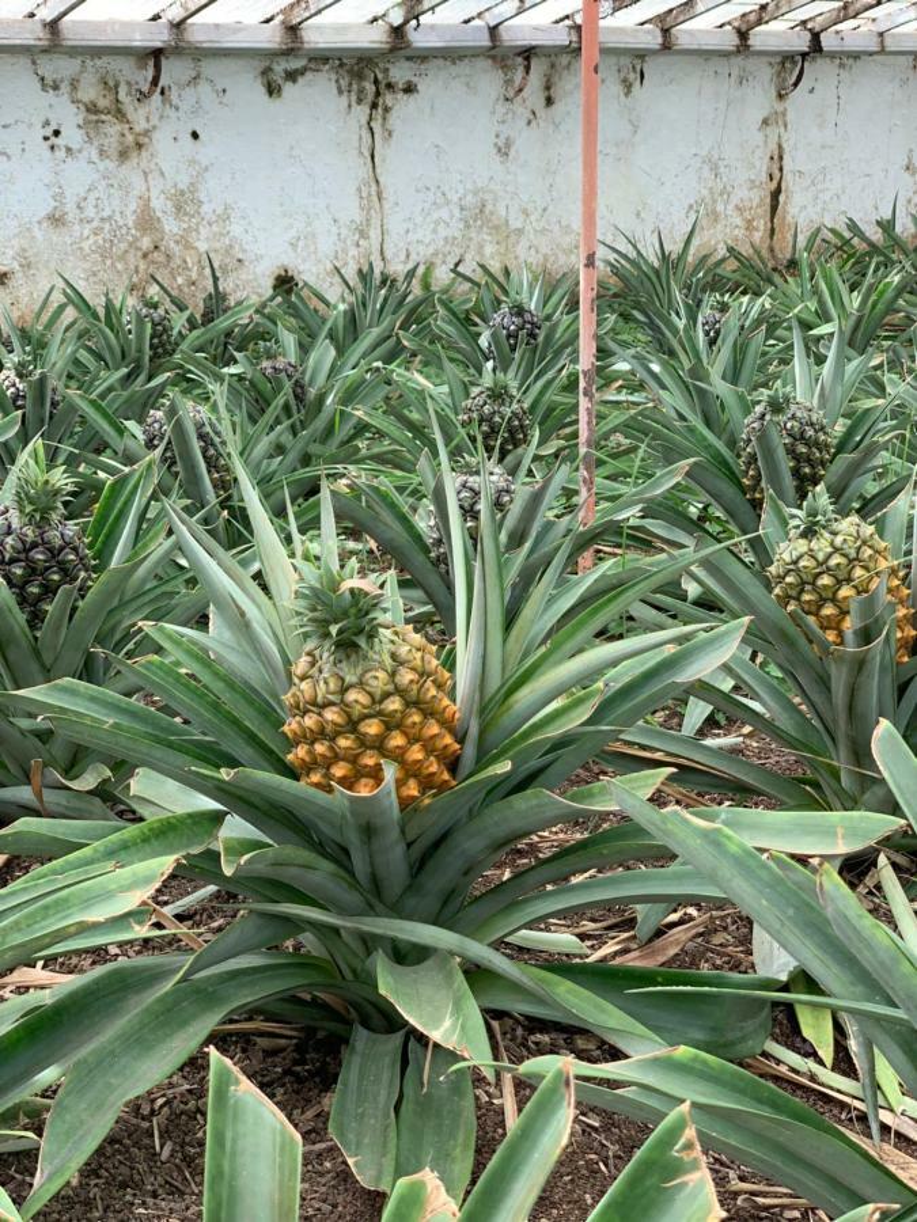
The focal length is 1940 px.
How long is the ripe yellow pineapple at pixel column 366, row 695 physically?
About 0.18m
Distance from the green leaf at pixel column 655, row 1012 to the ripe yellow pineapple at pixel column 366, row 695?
About 0.31m
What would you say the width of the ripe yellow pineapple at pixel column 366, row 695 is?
About 0.12m
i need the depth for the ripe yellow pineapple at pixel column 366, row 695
About 1.35m
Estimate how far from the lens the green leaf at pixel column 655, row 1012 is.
About 1.39m
